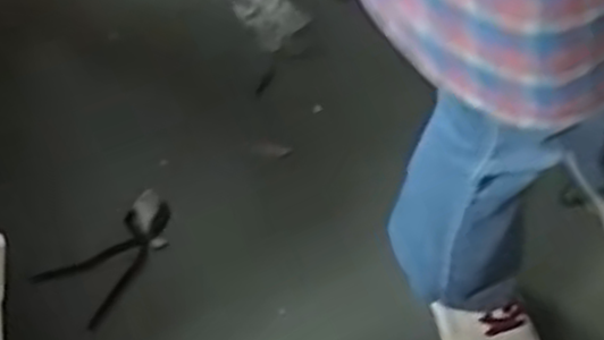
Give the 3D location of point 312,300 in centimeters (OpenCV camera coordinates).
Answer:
(1.3, 15.3, 104.0)

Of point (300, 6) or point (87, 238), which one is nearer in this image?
point (87, 238)

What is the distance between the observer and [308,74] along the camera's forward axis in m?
1.19

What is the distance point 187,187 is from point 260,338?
24.6 centimetres

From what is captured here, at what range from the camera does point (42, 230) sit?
1.10 meters

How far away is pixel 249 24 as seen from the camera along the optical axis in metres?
1.26

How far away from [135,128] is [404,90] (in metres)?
0.38

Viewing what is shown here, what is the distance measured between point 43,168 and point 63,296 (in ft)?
0.70

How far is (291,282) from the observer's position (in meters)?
1.03

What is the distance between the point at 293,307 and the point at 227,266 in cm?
9.2

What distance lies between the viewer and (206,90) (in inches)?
49.17

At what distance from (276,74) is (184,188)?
0.672ft

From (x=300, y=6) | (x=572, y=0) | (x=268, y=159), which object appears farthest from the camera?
(x=300, y=6)

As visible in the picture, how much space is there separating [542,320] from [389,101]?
0.33 metres

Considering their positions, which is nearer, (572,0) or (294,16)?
(572,0)

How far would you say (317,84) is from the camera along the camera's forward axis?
117.7 cm

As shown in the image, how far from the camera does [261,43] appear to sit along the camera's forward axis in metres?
1.27

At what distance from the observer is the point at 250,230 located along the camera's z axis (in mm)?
1087

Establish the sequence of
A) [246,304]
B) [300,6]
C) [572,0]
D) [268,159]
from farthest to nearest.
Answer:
[300,6], [268,159], [246,304], [572,0]

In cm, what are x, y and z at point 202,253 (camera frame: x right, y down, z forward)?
(-12.1, 10.1, 108.1)

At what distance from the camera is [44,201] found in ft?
3.73

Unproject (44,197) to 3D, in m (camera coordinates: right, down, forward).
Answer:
(-0.329, 0.035, 1.138)

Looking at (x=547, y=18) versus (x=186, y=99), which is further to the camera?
(x=186, y=99)
